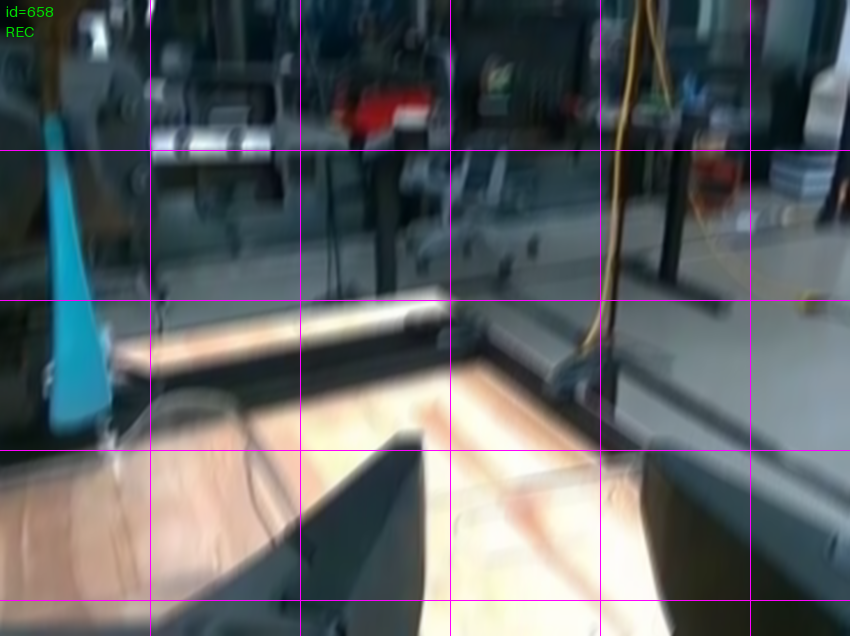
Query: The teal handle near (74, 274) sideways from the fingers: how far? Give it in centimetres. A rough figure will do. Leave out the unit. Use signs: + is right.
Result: -14
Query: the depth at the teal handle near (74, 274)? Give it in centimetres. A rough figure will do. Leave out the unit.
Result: 23
